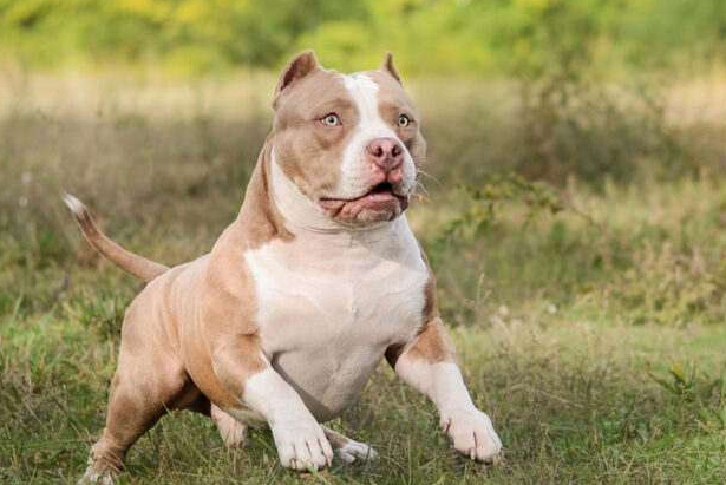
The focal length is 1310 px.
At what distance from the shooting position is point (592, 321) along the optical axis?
235 inches

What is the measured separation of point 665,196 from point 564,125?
1.12 meters

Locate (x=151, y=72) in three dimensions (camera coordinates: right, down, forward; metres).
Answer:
(-2.94, -2.37, 18.46)

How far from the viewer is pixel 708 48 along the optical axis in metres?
14.8

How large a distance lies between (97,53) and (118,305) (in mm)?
20636

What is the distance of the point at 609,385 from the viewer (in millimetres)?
4806

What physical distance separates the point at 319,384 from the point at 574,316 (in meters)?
2.55

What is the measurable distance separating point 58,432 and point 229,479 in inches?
35.5

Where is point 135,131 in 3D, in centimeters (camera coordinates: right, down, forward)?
(-171, -84, 997)

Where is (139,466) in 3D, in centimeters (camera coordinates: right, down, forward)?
(-69, 69, 413)

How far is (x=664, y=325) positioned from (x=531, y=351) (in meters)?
1.12

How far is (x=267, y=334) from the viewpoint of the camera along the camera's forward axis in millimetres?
3587

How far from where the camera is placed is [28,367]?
190 inches

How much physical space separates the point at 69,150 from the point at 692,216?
4.27 metres

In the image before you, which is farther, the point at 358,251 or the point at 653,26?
the point at 653,26

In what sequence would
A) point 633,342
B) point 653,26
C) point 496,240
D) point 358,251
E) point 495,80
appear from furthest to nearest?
point 653,26 > point 495,80 > point 496,240 > point 633,342 > point 358,251

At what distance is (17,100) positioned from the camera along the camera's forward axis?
9805 millimetres

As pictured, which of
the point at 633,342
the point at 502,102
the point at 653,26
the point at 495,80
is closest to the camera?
the point at 633,342

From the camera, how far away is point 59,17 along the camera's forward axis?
26.2 m

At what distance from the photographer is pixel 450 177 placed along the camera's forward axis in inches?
364

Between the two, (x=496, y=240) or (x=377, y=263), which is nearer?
(x=377, y=263)

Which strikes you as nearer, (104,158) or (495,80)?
(104,158)

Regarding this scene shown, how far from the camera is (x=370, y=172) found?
3394 millimetres
